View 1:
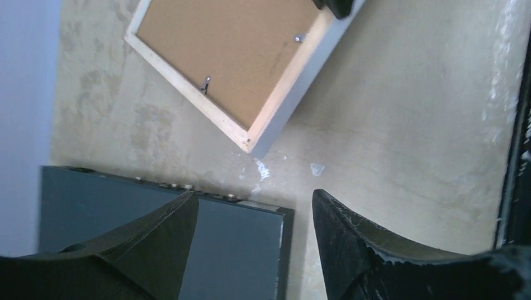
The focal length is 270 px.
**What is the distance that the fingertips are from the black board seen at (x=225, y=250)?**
7.7 in away.

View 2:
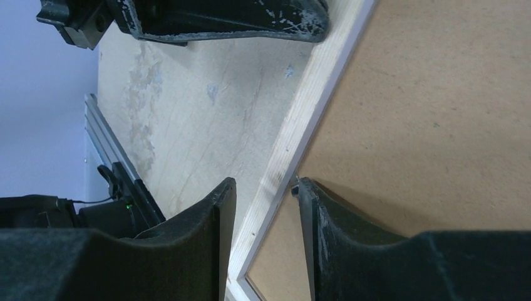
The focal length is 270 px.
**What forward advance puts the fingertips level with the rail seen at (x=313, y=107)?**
About 0.9 in along the axis.

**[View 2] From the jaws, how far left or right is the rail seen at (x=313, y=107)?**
Roughly 0.9 in right for the rail seen at (x=313, y=107).

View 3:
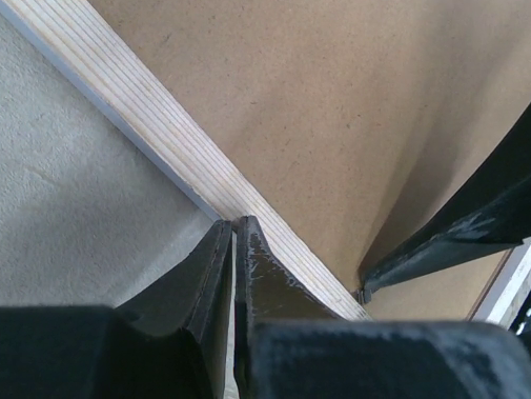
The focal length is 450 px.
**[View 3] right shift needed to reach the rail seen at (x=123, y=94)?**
No.

